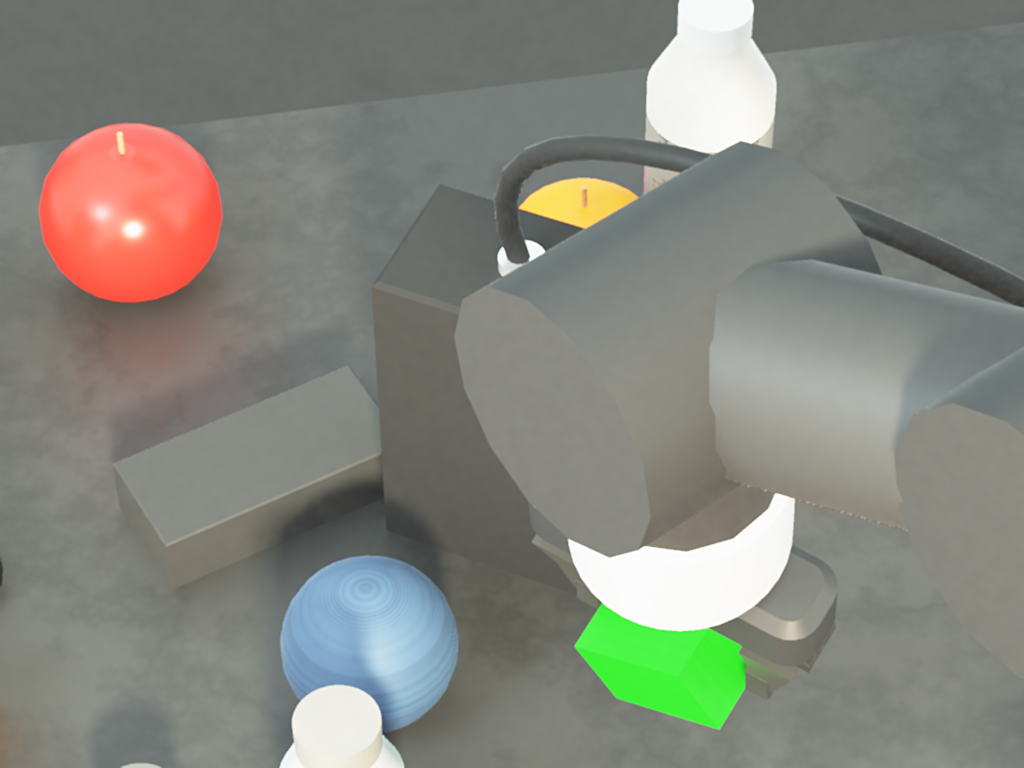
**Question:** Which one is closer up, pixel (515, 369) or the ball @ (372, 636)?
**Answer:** Pixel (515, 369)

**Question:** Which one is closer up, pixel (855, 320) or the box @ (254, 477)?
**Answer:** Pixel (855, 320)

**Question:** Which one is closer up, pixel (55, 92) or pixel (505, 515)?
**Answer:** Pixel (505, 515)

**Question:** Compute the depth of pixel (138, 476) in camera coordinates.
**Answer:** 118.1 cm

